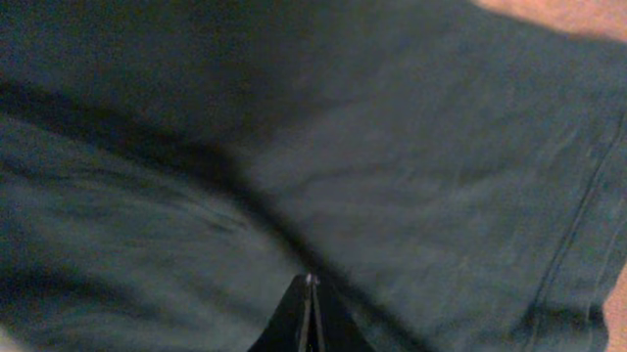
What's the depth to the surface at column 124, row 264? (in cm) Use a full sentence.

From the lens, the surface at column 124, row 264 is about 15.9 cm away.

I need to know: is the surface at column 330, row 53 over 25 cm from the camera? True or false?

False.

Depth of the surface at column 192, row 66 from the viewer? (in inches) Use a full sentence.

The range from the camera to the surface at column 192, row 66 is 6.1 in.

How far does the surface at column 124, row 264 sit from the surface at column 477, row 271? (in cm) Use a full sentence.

The Euclidean distance from the surface at column 477, row 271 to the surface at column 124, row 264 measures 17.8 cm.

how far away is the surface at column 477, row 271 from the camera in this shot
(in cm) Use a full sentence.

From the viewpoint of this photo, the surface at column 477, row 271 is 16.1 cm away.

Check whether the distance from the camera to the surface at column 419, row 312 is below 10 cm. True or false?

False.

